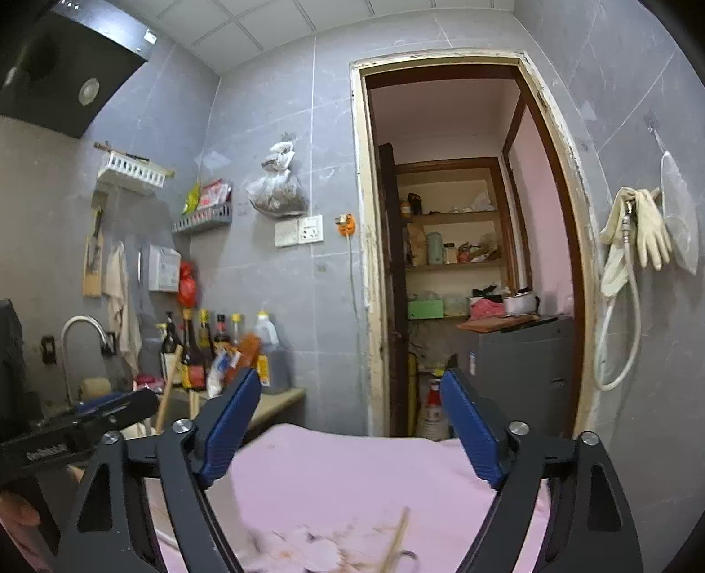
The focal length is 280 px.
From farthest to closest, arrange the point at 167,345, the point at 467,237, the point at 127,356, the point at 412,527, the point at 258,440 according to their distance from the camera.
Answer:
the point at 467,237 → the point at 167,345 → the point at 127,356 → the point at 258,440 → the point at 412,527

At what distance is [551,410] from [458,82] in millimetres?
1892

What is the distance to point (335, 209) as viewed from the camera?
0.850 m

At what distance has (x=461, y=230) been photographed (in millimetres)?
2028

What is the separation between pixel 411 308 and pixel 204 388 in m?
1.461

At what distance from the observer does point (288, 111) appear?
0.935 metres

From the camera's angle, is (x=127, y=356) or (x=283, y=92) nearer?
(x=127, y=356)

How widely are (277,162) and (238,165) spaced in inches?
11.15

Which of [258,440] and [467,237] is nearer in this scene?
[258,440]

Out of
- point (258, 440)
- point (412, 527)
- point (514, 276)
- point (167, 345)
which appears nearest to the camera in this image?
point (412, 527)

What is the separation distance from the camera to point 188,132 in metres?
0.972

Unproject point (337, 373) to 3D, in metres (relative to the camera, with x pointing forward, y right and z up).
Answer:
(0.817, -0.045, -0.265)

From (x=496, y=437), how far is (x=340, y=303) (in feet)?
2.490

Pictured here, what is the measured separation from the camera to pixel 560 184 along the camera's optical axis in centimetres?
71.9

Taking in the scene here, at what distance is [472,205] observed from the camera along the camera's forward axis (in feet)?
6.374

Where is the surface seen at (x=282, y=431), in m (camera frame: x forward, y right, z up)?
(0.496, -0.142, -0.295)

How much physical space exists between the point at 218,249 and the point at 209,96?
0.899 meters

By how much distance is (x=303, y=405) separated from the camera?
839mm

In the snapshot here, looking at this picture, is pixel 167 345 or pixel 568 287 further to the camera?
pixel 568 287

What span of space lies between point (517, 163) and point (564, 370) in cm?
133.6

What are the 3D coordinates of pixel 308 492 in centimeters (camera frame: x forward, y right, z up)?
(30.3, -5.9, -28.5)

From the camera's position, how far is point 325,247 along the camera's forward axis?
2.790 feet

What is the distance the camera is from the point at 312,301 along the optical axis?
2.793 ft
